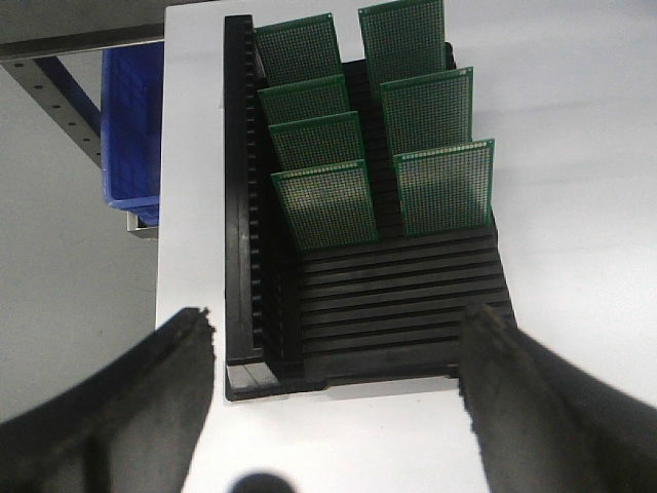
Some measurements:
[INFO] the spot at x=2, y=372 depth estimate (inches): 45
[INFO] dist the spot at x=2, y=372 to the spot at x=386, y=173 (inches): 45
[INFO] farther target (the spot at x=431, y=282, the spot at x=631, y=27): spot at x=631, y=27
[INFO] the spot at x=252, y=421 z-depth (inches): 14
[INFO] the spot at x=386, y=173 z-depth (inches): 15
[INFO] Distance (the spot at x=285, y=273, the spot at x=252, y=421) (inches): 4
